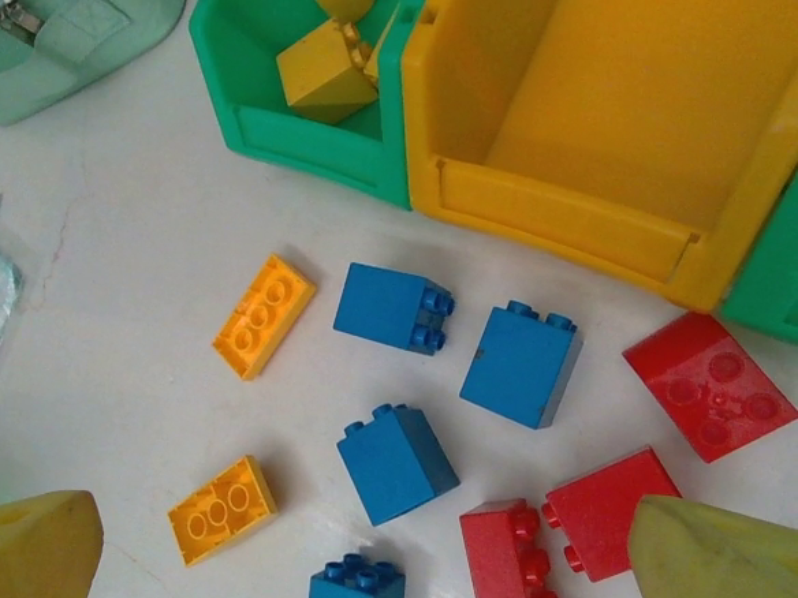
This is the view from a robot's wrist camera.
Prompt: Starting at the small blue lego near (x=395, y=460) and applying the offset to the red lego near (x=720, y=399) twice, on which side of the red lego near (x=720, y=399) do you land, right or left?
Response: right

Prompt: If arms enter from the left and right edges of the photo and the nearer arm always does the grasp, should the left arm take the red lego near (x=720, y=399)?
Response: no

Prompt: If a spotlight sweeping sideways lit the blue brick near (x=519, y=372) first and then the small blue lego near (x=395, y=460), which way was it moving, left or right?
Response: left

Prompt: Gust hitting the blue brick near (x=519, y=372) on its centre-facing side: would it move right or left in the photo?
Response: right

